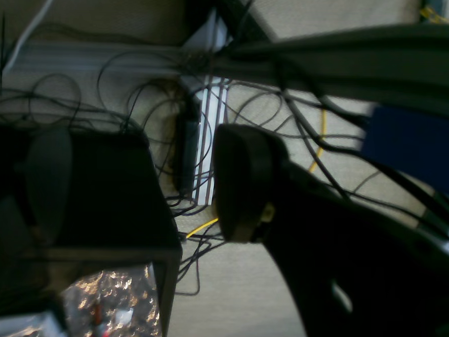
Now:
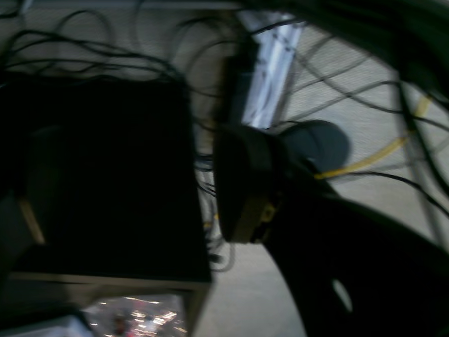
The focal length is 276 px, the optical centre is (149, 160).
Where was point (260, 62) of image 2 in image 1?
[201, 114]
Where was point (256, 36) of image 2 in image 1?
[195, 96]
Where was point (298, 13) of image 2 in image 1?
[222, 73]
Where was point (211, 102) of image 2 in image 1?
[166, 151]
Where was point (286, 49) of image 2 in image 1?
[219, 104]
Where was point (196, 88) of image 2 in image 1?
[152, 139]
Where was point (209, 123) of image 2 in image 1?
[166, 168]
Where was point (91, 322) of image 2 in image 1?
[67, 315]
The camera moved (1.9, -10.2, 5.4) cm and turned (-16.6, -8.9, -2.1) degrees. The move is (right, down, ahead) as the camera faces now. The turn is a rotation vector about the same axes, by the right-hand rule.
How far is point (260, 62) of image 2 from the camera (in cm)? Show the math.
In image 1: (201, 114)
Lens distortion: small
With the camera's turn undone = (201, 114) rotated by (16.6, 8.9, 2.1) degrees = (259, 24)
Shift in y = 24 - 62 = -38 px
Pixels from centre = 24 - 160 = -136 px
Depth = (focal length * move down - pixels from centre * move ahead) / shift = (276 * (-10.2) - (-136) * 5.4) / (-38) = (-2815.2 - (-734.4)) / (-38) = -2080.8 / (-38) = 54.8 cm
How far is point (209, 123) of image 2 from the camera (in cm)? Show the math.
In image 1: (166, 168)
Lens distortion: small
With the camera's turn undone = (166, 168) rotated by (16.6, 8.9, 2.1) degrees = (213, 87)
Shift in y = 87 - 123 = -36 px
Pixels from centre = 87 - 160 = -73 px
Depth = (focal length * move down - pixels from centre * move ahead) / shift = (276 * (-10.2) - (-73) * 5.4) / (-36) = (-2815.2 - (-394.2)) / (-36) = -2421 / (-36) = 67.2 cm
